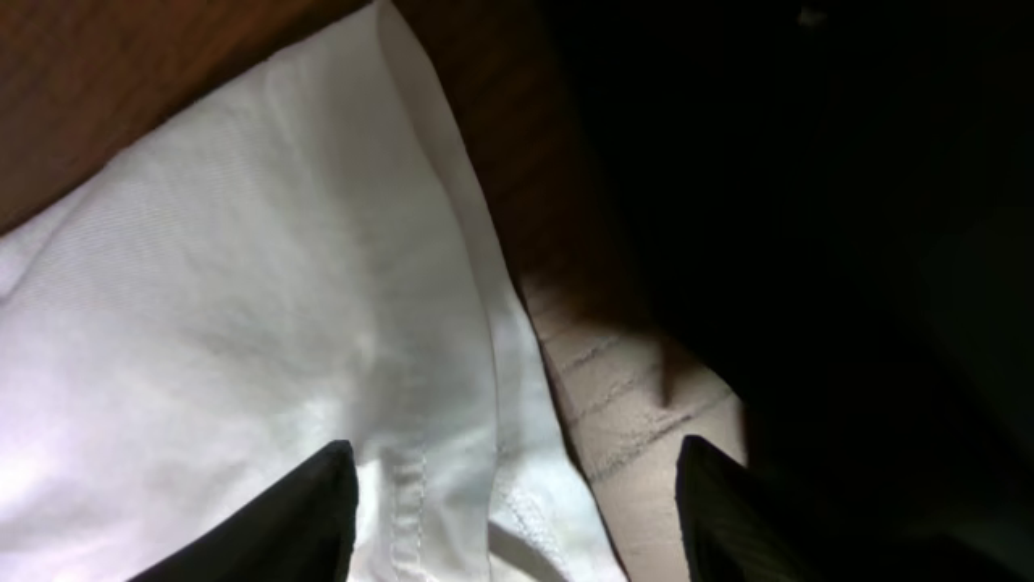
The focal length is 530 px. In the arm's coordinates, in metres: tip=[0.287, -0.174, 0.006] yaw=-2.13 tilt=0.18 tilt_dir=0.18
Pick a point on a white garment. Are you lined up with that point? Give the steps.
White garment: at (260, 306)
Spot straight below the gripper: (519, 440)
Offset right in the picture ≈ -0.052 m
Offset up in the picture ≈ 0.027 m
Picture right, in the arm's axes = (cos(yaw), sin(yaw)) = (cos(-2.13), sin(-2.13)) = (-0.531, -0.848)
Picture up, in the arm's axes = (-sin(yaw), cos(yaw)) = (0.848, -0.531)
Move = offset right × picture right + offset up × picture up = -0.052 × (-0.531, -0.848) + 0.027 × (0.848, -0.531) = (0.051, 0.030) m
Target = tip + move = (0.287, -0.174) + (0.051, 0.030) = (0.338, -0.144) m
Distance to move = √(0.051² + 0.030²) = 0.059 m
Lined up (within 0.02 m)? 0.059 ≥ 0.02, so no
